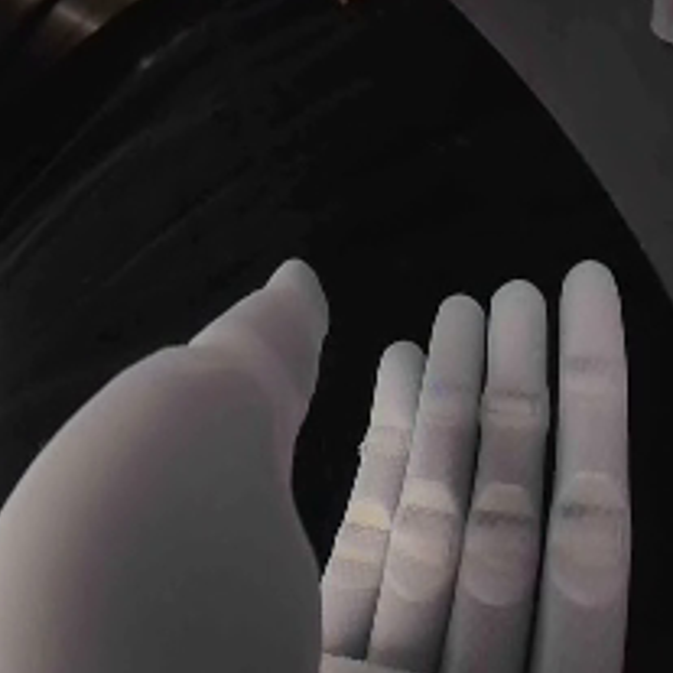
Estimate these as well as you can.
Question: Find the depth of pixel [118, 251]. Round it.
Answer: That's 39 inches.

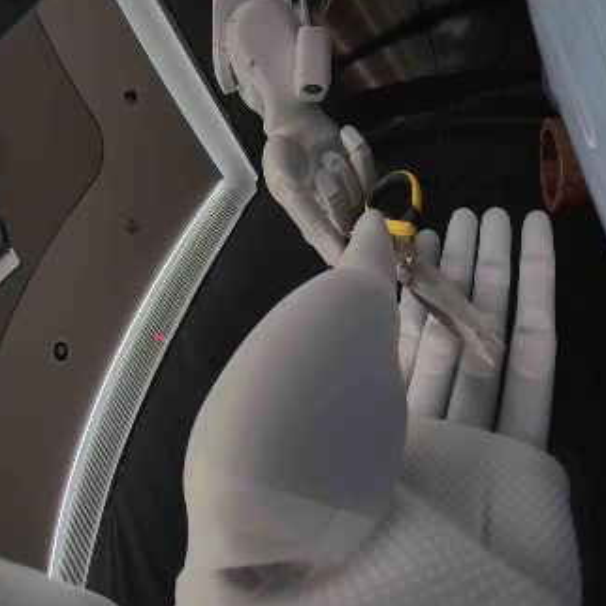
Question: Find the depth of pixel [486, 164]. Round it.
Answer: That's 27 inches.

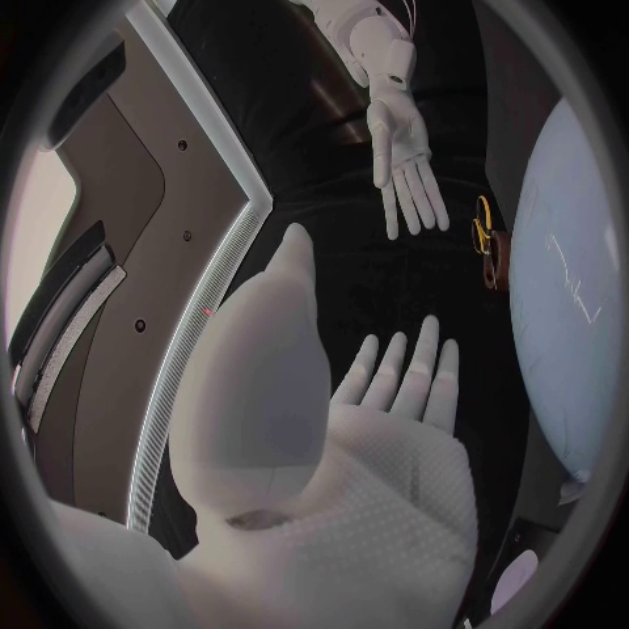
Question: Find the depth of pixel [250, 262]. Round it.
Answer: That's 52 inches.

